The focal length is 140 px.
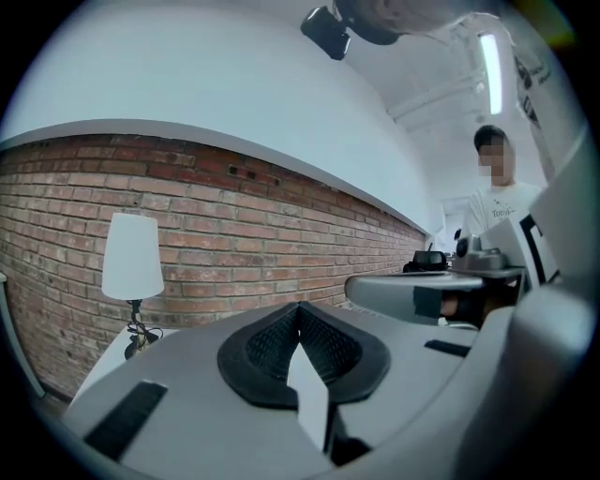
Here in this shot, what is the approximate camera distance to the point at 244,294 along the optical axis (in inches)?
19.88

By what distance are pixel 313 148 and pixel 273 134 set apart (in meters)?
0.18

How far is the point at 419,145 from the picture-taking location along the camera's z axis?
1948 mm

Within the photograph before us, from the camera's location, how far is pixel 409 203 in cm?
121.6

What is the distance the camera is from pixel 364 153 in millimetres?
759

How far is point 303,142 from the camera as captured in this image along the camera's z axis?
50.3cm

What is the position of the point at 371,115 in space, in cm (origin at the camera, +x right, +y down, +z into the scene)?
(61.5, -105.4, 91.6)

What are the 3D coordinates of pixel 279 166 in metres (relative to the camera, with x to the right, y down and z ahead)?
(-0.093, -0.324, 0.596)

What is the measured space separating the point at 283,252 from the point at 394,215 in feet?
3.53

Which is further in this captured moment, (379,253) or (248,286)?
(379,253)

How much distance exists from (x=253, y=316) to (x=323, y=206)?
0.70 metres

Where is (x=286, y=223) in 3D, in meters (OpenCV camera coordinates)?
(-0.061, -0.063, 0.615)

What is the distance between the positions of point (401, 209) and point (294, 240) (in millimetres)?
1036

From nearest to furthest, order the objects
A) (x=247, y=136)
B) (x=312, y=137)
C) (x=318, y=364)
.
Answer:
(x=318, y=364)
(x=247, y=136)
(x=312, y=137)

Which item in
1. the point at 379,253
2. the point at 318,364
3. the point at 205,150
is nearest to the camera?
the point at 318,364

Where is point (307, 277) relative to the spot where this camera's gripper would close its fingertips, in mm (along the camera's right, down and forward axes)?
(29, 138, 561)

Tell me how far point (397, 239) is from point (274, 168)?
135.5 cm

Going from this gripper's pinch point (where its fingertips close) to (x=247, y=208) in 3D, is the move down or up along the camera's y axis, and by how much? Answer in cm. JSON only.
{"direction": "up", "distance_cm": 16.7}

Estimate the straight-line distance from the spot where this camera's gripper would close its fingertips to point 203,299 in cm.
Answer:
49.9

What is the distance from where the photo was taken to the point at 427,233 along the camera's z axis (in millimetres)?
2000

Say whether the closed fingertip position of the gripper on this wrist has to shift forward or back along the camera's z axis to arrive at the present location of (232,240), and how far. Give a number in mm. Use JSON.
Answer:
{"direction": "forward", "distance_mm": 382}

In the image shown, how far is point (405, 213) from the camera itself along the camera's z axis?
112.4 centimetres

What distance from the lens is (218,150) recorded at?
1.483ft

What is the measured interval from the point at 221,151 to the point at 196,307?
592 millimetres

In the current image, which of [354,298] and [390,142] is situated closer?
[354,298]

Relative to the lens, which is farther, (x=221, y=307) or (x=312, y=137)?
(x=312, y=137)

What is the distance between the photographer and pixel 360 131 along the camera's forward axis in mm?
762
